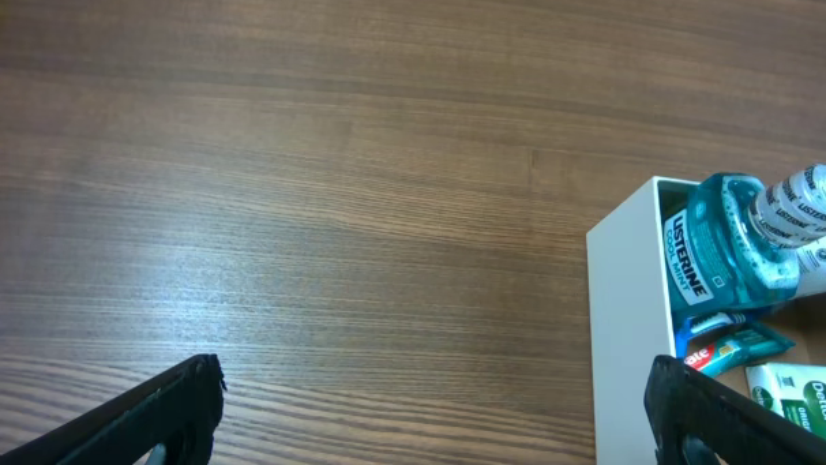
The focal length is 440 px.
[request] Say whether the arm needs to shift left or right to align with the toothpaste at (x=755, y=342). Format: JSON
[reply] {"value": "right"}
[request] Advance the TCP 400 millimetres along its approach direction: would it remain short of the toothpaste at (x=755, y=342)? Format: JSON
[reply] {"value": false}
